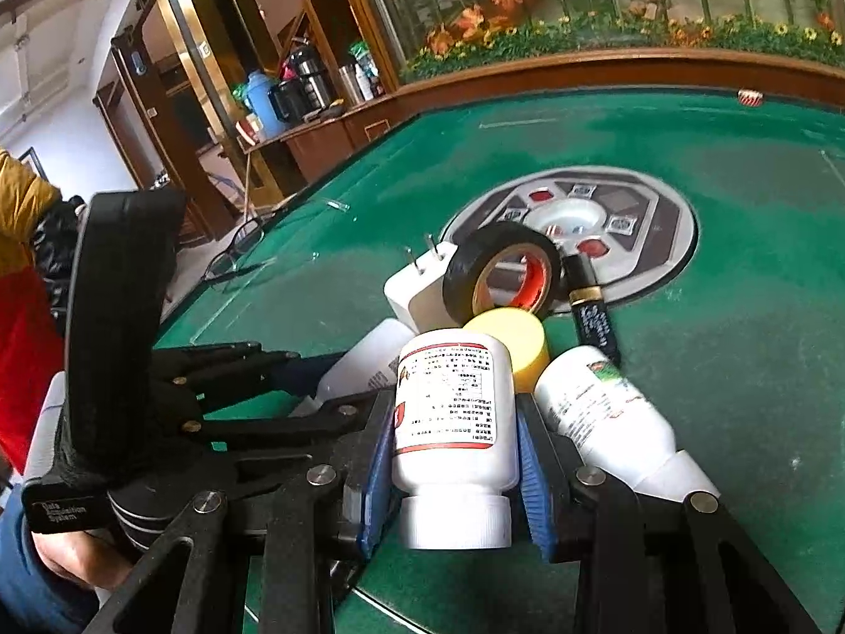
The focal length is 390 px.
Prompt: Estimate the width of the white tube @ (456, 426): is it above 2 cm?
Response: yes

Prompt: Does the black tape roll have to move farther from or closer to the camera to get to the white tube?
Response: closer

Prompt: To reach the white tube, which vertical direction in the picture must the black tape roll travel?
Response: down

